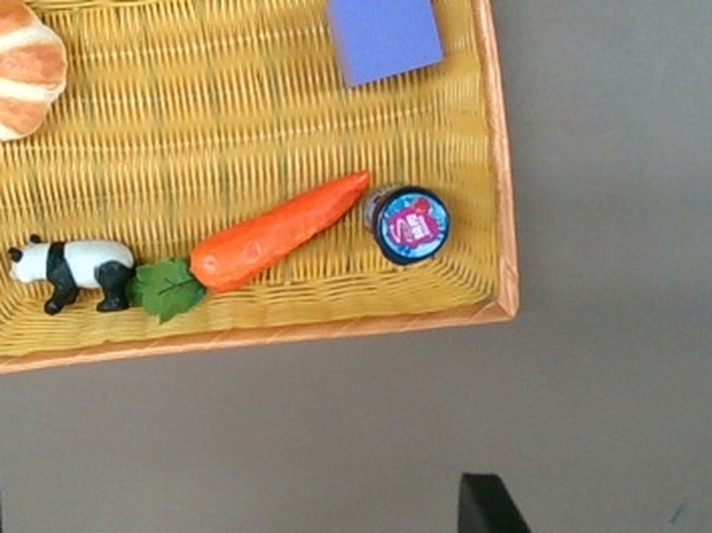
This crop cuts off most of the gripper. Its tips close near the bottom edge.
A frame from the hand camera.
Straight-line range from the fingertips to the basket at (206, 107): 0.430 m.
To land the fingertips on the croissant at (19, 55), translate the gripper 0.161 m left, 0.144 m up and 0.363 m forward.
